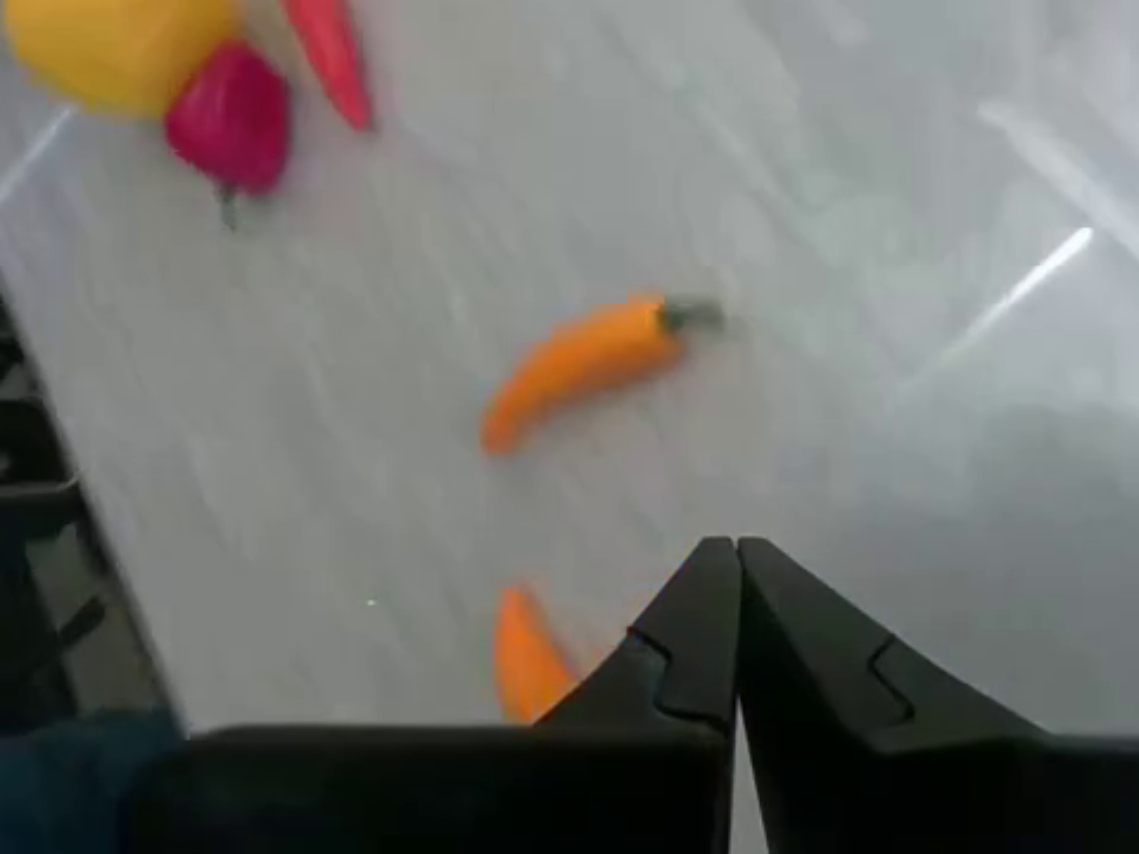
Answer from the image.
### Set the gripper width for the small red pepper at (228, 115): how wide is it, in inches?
1.4 in, roughly.

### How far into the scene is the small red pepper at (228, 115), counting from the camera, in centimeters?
The small red pepper at (228, 115) sits about 20.8 cm away.

